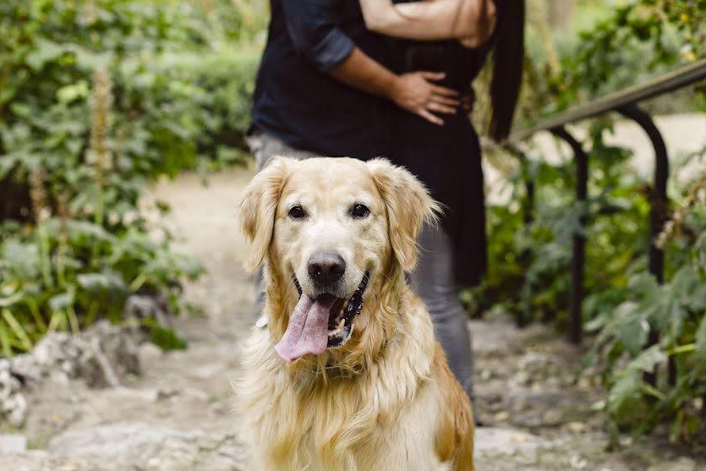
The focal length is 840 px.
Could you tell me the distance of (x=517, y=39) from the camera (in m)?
3.18

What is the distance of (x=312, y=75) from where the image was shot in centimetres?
295

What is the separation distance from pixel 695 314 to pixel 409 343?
131cm

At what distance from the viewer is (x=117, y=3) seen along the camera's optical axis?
5.41m

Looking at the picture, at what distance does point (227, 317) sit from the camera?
5.99 metres

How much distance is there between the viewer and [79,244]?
4.69 meters

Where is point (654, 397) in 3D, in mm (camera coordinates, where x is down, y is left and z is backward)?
(613, -1140, -3180)

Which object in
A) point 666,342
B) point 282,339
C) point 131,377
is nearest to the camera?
point 282,339

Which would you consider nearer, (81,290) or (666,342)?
(666,342)

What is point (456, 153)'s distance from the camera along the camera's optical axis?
3.15 meters

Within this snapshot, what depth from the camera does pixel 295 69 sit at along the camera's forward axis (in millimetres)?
2960

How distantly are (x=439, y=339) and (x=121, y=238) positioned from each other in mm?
2516

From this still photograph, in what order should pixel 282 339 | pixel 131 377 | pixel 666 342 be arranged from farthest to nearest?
pixel 131 377 → pixel 666 342 → pixel 282 339

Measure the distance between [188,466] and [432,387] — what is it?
1.14 m

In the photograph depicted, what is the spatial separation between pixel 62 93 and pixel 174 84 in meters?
0.70

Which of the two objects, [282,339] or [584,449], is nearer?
[282,339]

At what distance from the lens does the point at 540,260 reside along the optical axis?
475 centimetres

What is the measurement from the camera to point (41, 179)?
4544 mm

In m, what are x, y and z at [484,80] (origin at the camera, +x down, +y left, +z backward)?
(-0.61, -0.52, -3.33)

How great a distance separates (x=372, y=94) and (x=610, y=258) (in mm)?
2490

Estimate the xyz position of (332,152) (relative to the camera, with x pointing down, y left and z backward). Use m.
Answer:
(-0.29, 0.07, -2.95)

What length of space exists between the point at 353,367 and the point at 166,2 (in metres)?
4.26

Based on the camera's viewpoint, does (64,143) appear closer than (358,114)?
No
